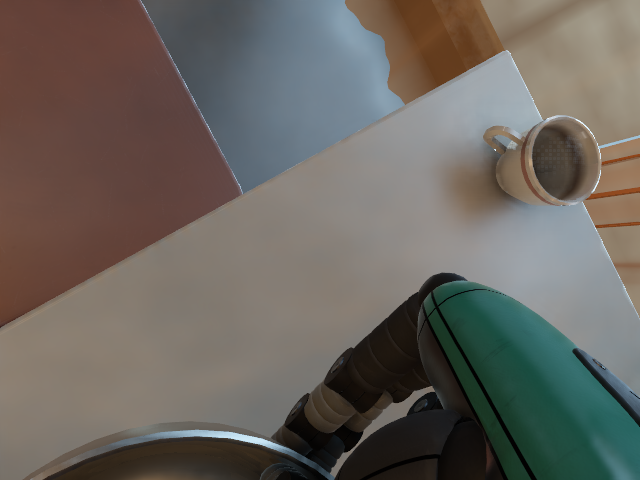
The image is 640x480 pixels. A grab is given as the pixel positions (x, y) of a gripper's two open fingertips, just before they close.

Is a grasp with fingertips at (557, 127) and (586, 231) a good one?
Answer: No

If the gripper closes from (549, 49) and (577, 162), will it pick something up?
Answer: No

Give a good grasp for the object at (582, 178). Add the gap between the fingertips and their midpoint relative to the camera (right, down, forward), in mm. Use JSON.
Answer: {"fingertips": [[514, 113], [542, 225]], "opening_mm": 84, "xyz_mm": [153, -52, 361]}

